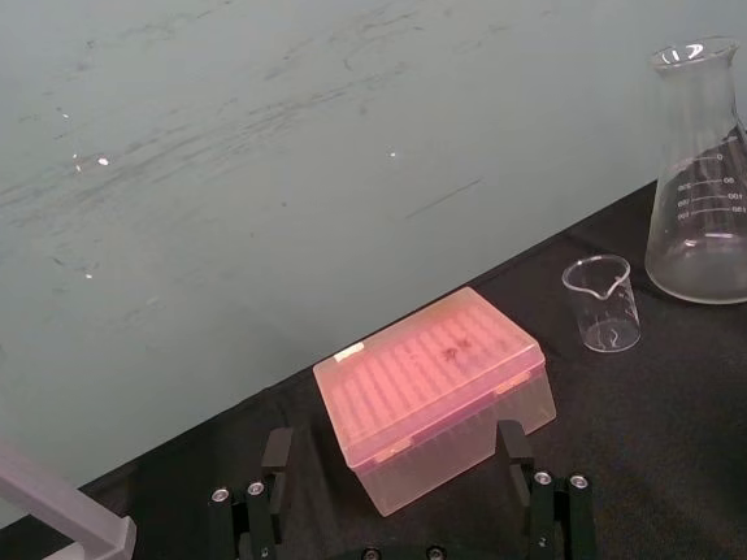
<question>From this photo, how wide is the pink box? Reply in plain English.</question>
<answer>0.115 m wide.</answer>
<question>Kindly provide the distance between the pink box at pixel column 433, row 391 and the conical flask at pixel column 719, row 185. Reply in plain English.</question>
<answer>approx 0.203 m</answer>
